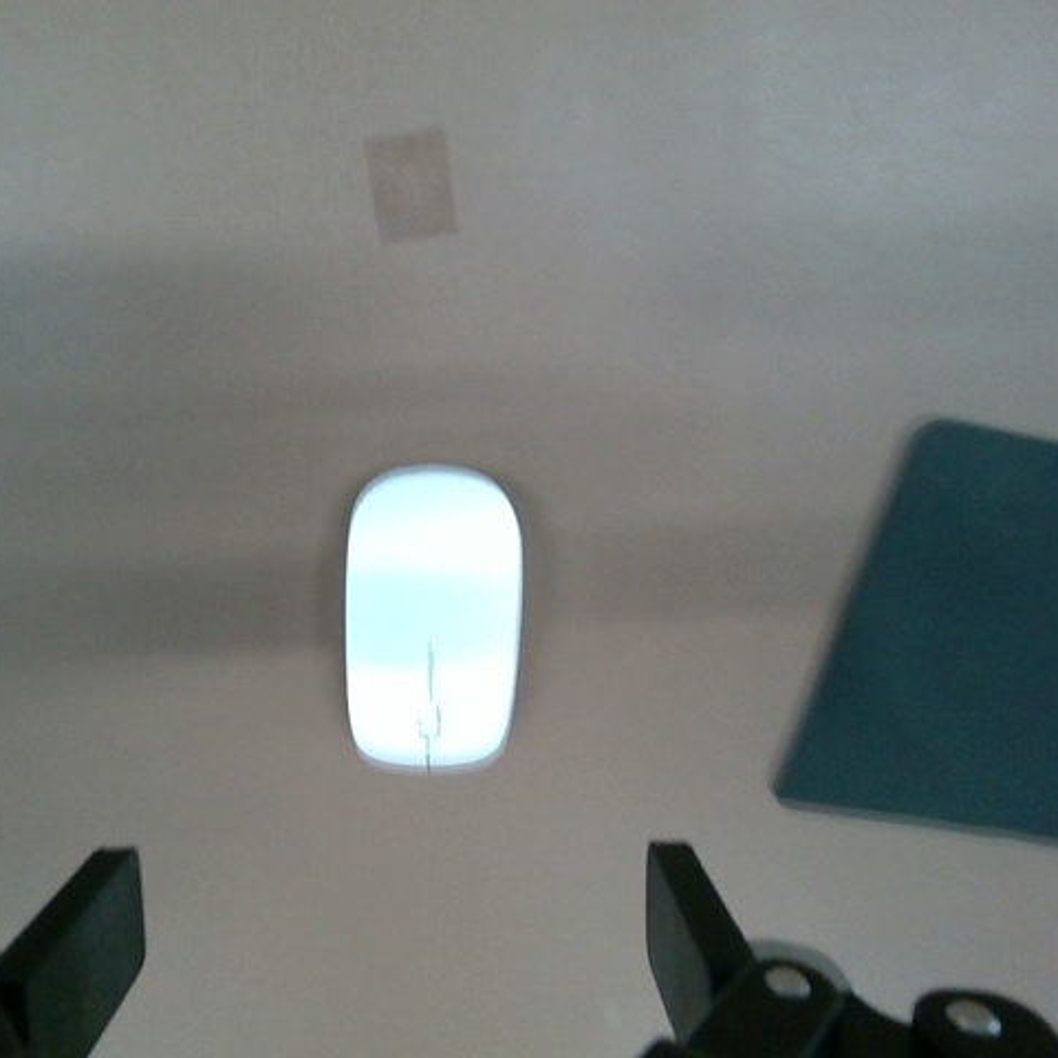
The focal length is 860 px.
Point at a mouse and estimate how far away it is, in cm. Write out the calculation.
Position in the image: (433, 622)
Endpoints: (344, 614), (520, 621)
Size in the image = sqrt((520 - 344)^2 + (621 - 614)^2) = 176 px
True size ≈ 6.1 cm
Depth = focal length * true size / size in the image = 860 * 6.1 / 176 = 29.8 cm
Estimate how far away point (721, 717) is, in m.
0.332
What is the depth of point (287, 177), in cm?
25.7
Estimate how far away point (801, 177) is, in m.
0.264
